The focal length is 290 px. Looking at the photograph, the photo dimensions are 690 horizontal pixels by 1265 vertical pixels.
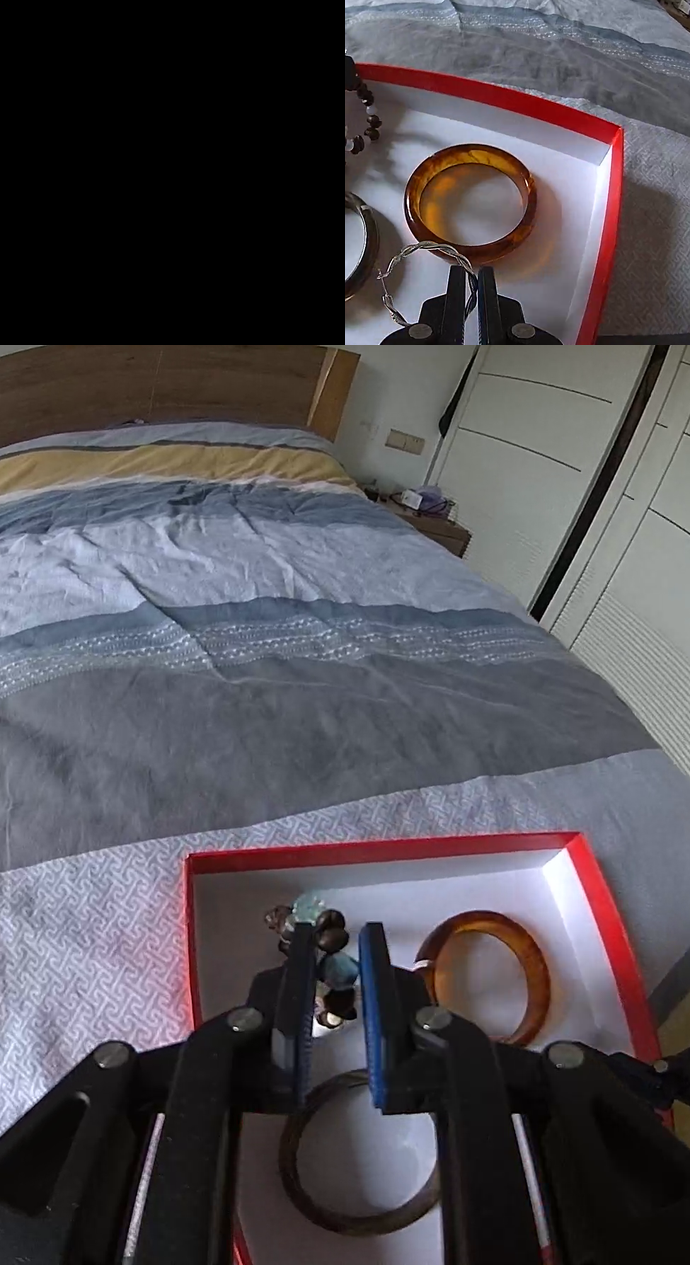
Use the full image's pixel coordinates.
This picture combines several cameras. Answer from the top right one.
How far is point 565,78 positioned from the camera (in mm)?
264

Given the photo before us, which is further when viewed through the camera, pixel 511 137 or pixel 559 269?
pixel 511 137

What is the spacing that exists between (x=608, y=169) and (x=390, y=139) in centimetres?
14.6

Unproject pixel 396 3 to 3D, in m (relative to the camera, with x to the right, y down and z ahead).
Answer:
(-0.188, -0.290, 0.394)

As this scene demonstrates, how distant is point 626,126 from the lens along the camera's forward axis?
0.233 meters

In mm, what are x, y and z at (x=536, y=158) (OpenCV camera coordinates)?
(13, -9, 191)

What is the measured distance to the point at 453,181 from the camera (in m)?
0.173

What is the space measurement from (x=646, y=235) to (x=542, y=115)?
10.1cm

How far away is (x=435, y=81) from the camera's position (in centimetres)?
18.2

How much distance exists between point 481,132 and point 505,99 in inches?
1.26

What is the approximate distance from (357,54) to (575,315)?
31.5 cm

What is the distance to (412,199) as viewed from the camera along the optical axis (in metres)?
0.152

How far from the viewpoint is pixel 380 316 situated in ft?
0.396

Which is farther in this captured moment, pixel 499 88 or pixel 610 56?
pixel 610 56

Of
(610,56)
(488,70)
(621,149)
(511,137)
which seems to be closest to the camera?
(621,149)

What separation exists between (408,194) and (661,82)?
0.322 m

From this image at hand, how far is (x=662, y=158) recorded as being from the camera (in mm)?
218

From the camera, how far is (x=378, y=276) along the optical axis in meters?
0.132

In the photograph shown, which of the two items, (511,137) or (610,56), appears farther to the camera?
(610,56)

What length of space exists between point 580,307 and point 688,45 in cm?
58.1

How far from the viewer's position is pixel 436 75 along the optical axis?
0.179 meters

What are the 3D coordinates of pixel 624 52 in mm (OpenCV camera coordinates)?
(154, -168, 361)

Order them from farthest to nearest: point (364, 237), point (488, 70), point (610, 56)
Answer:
point (610, 56) → point (488, 70) → point (364, 237)
